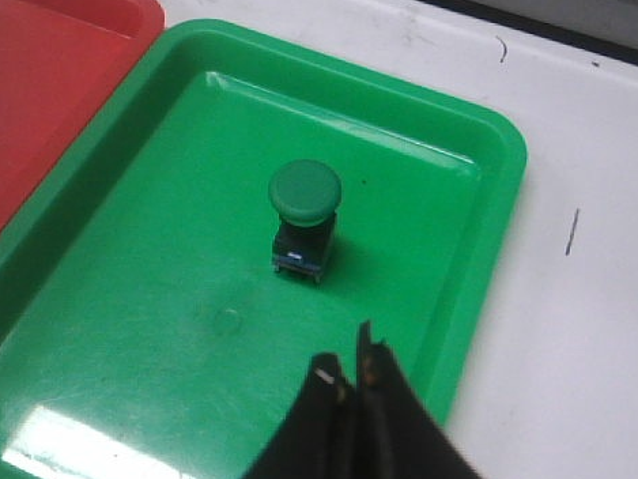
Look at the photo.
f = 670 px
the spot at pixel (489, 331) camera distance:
39 centimetres
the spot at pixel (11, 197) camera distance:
39 centimetres
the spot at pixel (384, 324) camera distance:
39 centimetres
